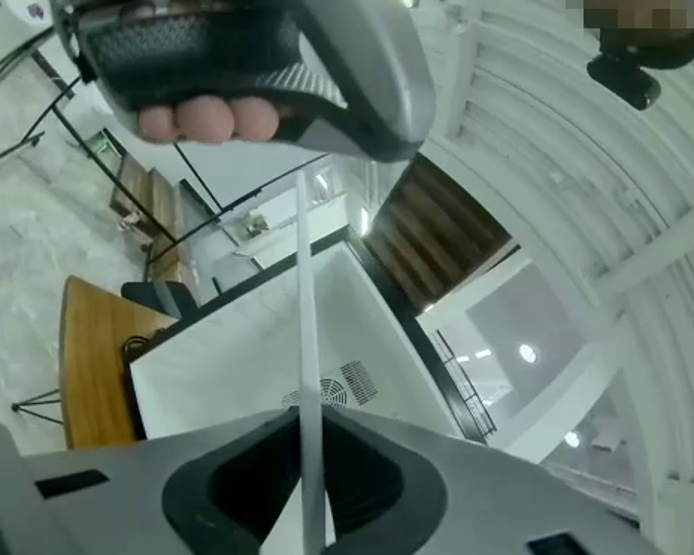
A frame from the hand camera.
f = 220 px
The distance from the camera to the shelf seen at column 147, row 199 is 1564 mm.
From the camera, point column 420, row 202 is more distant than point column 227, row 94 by 2332 mm.
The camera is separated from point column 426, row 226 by 2396 mm.
